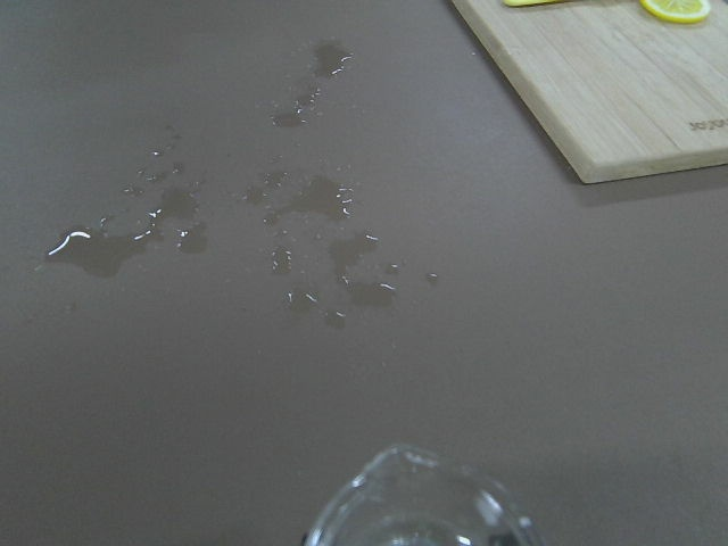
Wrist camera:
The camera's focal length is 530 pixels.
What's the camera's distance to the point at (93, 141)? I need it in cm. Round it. 37 cm
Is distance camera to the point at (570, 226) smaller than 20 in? Yes
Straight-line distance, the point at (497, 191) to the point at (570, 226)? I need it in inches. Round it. 2 in
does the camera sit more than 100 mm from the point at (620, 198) Yes
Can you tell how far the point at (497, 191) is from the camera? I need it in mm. 338 mm
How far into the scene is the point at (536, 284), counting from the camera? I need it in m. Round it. 0.29 m
